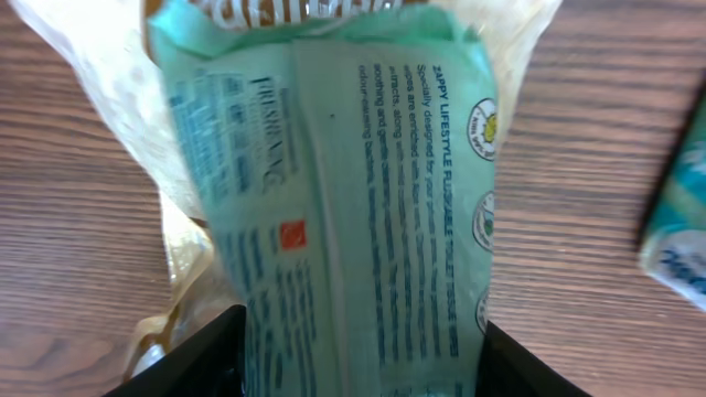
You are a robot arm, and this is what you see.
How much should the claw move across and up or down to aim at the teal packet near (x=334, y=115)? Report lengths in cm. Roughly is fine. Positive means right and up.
(0, 5)
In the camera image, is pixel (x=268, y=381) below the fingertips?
yes
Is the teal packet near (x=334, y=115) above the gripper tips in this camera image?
yes
